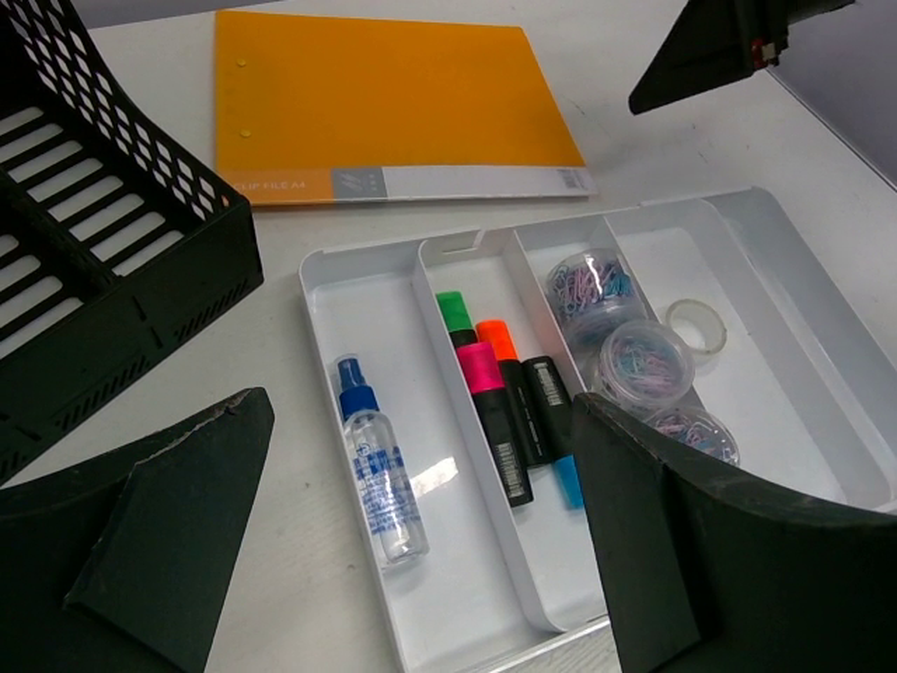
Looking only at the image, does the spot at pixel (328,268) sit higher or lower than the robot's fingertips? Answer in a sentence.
The spot at pixel (328,268) is higher in the image.

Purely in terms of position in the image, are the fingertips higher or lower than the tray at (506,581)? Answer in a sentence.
The fingertips are higher in the image.

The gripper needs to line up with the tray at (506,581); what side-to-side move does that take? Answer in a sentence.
The left/right displacement of the tray at (506,581) relative to the tool tip is 4.6 centimetres to the right.

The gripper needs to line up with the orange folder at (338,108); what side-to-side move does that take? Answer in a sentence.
The left/right displacement of the orange folder at (338,108) relative to the tool tip is 8.4 centimetres to the left.

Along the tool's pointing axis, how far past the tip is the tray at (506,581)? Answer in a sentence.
Moving straight along its axis, the tool tip reaches the level of the tray at (506,581) after 1.6 centimetres.

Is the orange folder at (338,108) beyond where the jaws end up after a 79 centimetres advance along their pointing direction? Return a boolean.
false

